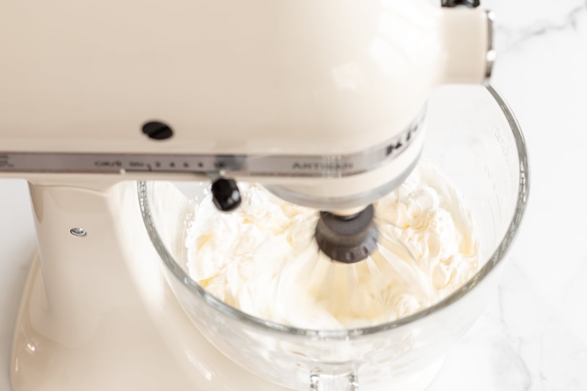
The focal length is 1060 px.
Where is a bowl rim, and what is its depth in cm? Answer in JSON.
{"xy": [366, 330], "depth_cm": 55.9}
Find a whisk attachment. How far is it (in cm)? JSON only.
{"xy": [347, 235], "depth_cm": 58.1}
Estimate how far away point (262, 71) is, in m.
0.47
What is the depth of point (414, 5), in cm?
48.4
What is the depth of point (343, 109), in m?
0.47
